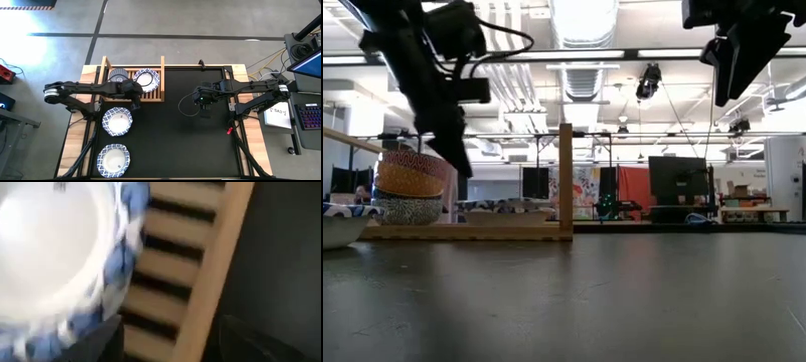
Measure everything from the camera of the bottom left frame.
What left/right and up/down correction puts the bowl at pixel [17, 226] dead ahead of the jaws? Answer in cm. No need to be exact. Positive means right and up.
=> -10, 2
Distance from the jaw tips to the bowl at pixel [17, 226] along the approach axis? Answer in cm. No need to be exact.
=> 10
